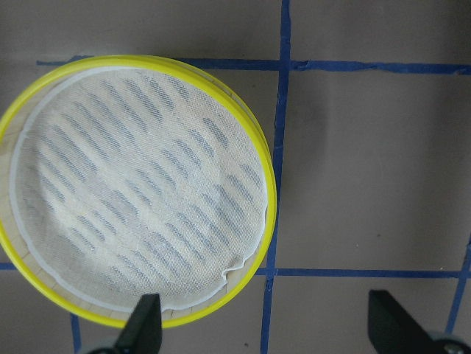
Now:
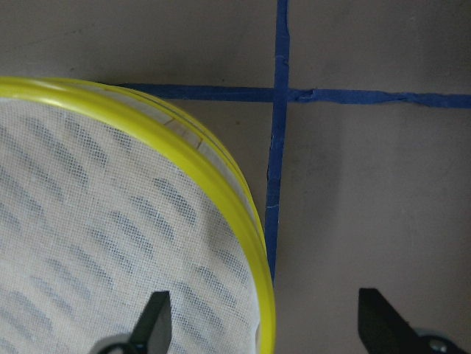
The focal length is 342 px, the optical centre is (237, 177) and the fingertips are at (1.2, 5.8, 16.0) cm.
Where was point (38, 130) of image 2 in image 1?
[133, 88]
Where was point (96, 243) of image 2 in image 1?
[166, 158]
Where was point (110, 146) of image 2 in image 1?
[176, 97]
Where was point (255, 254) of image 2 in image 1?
[266, 163]
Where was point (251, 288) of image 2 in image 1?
[262, 187]
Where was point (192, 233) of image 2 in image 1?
[225, 153]
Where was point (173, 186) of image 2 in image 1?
[214, 123]
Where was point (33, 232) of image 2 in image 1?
[128, 152]
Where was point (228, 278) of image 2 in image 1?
[248, 182]
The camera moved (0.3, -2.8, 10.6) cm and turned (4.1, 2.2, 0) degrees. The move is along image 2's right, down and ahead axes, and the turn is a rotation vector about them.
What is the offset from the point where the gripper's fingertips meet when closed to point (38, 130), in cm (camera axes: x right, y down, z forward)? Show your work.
In image 1: (133, 88)
Lens distortion: small
With the camera's turn undone = (133, 88) rotated by (-4.1, -2.2, 0) degrees = (120, 113)
Parallax in x = 120 - 38 = 82 px
Pixels from centre = 120 - 237 = -117 px
Depth = (focal length * move right - pixels from centre * move ahead) / parallax = (342 * 0.3 - (-117) * 10.6) / 82 = (102.6 - (-1240.2)) / 82 = 1342.8 / 82 = 16.4 cm
Right of the camera = (x - centre x) * depth / focal length = (38 - 237) * 16.4 / 342 = -9.5 cm
Down from the camera = (y - centre y) * depth / focal length = (130 - 177) * 16.4 / 342 = -2.3 cm
Offset = (right, down, depth) - fingertips = (-9.5, -2.3, 16.4) - (1.2, 5.8, 16.0) = (-10.7, -8.1, 0.4) cm
Between the fingers? no
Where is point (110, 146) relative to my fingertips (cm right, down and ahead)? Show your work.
In image 1: (176, 97)
Lens distortion: small
With the camera's turn undone = (176, 97) rotated by (-4.1, -2.2, 0) degrees = (163, 122)
Parallax in x = 163 - 110 = 53 px
Pixels from centre = 163 - 237 = -74 px
Depth = (focal length * move right - pixels from centre * move ahead) / parallax = (342 * 0.3 - (-74) * 10.6) / 53 = (102.6 - (-784.4)) / 53 = 887 / 53 = 16.7 cm
Right of the camera = (x - centre x) * depth / focal length = (110 - 237) * 16.7 / 342 = -6.2 cm
Down from the camera = (y - centre y) * depth / focal length = (146 - 177) * 16.7 / 342 = -1.5 cm
Offset = (right, down, depth) - fingertips = (-6.2, -1.5, 16.7) - (1.2, 5.8, 16.0) = (-7.4, -7.3, 0.7) cm
Between the fingers? no
